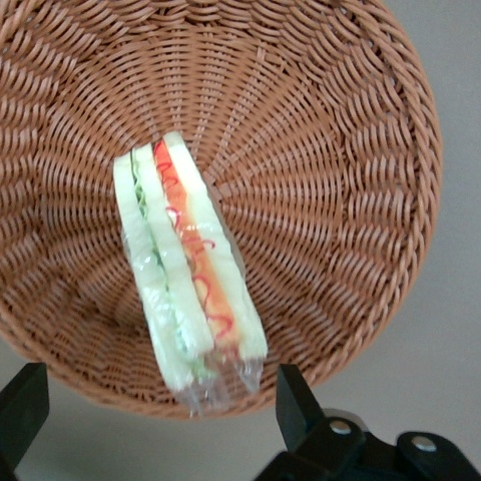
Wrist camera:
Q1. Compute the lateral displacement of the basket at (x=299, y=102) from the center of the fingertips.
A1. Close to 3.2 inches right.

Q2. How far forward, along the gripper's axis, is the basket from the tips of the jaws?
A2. Roughly 4.5 inches.

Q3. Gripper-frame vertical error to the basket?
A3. 5.1 inches up in the tool frame.

